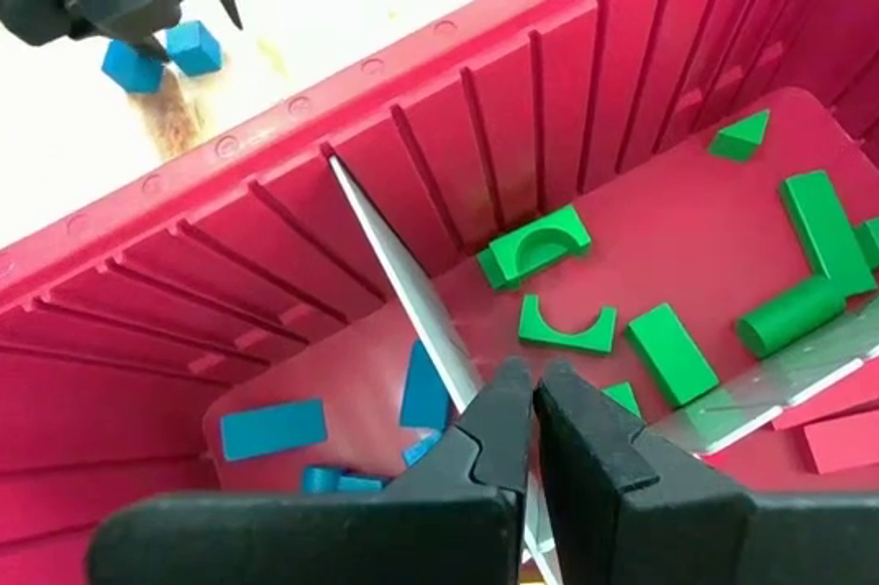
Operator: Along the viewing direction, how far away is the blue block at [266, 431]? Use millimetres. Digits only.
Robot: 361
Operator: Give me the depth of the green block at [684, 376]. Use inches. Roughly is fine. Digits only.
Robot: 13
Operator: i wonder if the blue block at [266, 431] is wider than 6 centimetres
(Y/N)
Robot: N
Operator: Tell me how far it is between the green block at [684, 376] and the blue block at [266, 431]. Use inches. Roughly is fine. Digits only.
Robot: 11
